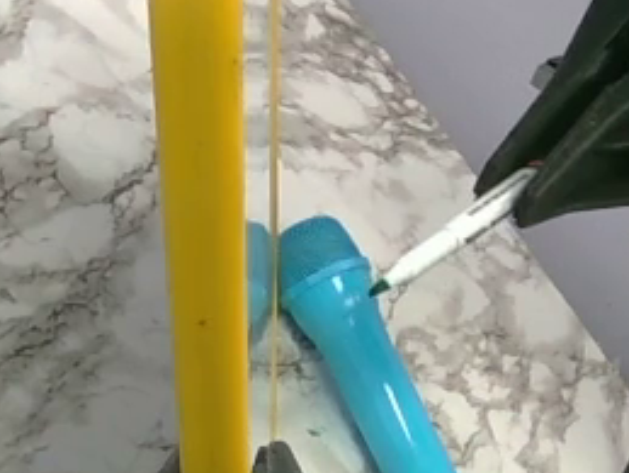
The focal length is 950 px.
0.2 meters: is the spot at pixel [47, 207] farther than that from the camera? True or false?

true

